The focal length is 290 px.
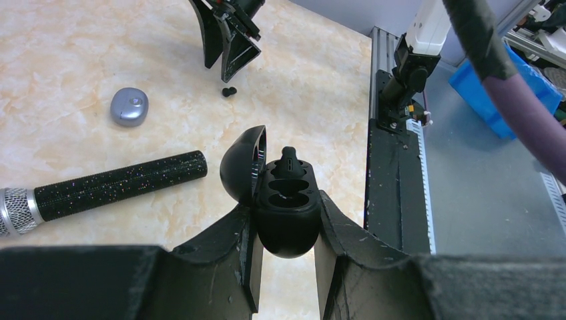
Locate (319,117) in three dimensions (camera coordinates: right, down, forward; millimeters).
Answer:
(62, -85, 566)

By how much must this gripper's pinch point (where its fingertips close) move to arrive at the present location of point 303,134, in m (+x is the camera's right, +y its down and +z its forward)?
(0.029, -0.066, 0.378)

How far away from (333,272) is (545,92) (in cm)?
94.8

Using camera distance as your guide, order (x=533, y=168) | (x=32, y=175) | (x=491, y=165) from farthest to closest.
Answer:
1. (x=533, y=168)
2. (x=491, y=165)
3. (x=32, y=175)

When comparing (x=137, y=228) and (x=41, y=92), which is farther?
(x=41, y=92)

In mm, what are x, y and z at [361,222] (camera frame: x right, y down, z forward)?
(119, 100, 465)

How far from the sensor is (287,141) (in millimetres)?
505

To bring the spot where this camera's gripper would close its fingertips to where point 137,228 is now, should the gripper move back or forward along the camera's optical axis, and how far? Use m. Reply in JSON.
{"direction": "forward", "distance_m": 0.204}

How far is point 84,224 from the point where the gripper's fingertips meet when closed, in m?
0.31

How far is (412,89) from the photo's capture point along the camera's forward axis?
58.2 centimetres

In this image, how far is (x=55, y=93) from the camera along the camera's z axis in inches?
16.26

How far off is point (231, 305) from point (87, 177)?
0.35m

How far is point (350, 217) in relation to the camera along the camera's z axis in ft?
1.52

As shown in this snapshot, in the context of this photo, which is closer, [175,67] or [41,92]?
[41,92]

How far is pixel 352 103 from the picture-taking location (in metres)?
0.62

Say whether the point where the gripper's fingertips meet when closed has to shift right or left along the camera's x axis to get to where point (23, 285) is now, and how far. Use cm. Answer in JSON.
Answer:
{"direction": "left", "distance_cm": 2.9}

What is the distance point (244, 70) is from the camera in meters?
0.57

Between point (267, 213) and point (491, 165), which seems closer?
point (267, 213)

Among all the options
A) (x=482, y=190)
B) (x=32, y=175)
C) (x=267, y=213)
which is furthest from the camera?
(x=482, y=190)

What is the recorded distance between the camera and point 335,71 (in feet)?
2.19

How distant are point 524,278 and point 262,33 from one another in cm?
69.9

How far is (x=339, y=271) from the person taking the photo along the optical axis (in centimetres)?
6.3

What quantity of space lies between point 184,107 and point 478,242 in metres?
0.57

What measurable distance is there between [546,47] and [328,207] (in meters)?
1.42

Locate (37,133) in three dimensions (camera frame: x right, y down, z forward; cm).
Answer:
(-32.9, -3.5, 37.4)

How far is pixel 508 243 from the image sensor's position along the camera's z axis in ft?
1.77

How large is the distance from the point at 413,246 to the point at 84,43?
2.101 ft
